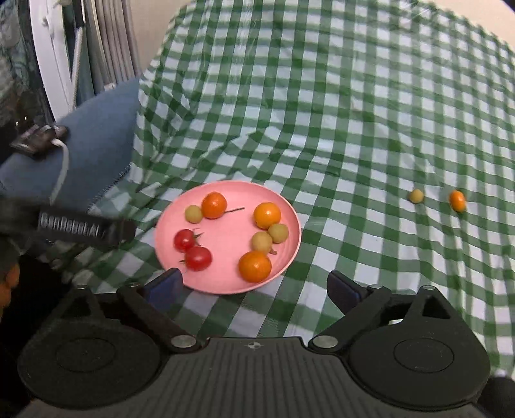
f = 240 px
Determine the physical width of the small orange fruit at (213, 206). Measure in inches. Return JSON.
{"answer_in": 1.5}
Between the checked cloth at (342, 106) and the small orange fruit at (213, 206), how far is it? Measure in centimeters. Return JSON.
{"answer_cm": 37.7}
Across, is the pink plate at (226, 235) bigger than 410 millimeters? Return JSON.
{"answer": false}
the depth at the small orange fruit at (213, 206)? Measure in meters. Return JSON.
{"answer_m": 0.350}
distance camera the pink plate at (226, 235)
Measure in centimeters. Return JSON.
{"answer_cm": 34.3}
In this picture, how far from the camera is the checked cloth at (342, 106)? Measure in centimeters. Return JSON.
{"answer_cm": 48.6}
